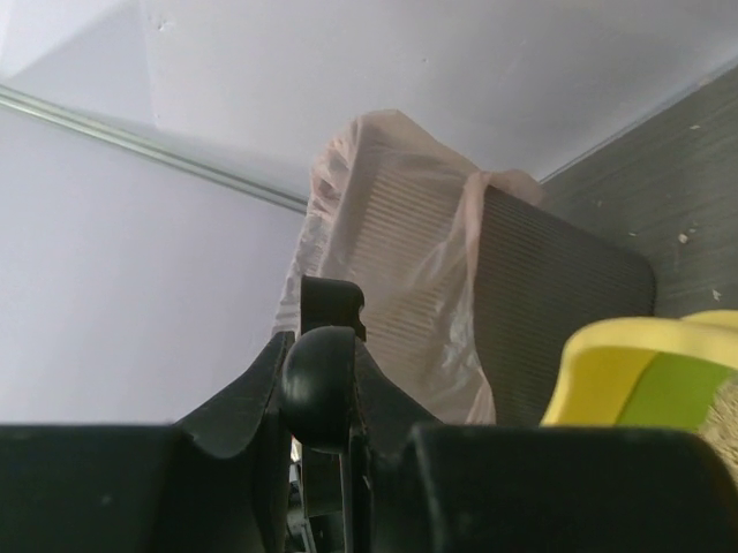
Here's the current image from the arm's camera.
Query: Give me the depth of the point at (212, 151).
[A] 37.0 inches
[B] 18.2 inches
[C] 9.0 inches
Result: A
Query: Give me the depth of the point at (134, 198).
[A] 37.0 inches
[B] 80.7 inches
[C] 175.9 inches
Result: A
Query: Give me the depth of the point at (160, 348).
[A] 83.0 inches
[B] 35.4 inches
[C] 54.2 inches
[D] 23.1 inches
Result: B
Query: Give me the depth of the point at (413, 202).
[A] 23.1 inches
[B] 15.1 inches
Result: B
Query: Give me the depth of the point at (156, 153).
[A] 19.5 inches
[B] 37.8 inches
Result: B
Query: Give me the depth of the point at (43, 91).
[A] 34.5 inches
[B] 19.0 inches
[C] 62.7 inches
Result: A
